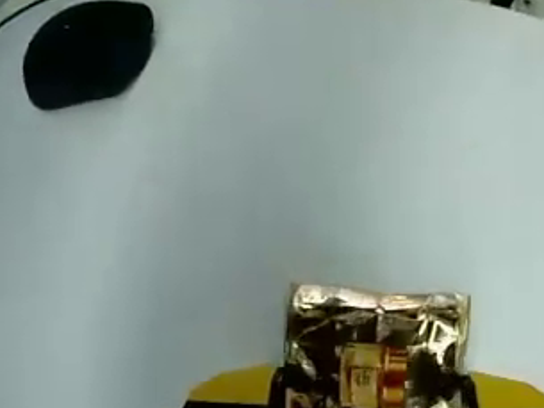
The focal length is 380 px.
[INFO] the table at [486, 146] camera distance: 5.2 in
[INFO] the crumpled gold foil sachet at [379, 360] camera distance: 4.5 in
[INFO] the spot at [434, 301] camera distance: 4.6 in
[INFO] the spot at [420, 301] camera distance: 4.7 in
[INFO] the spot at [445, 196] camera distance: 5.1 in
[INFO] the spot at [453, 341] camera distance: 4.4 in
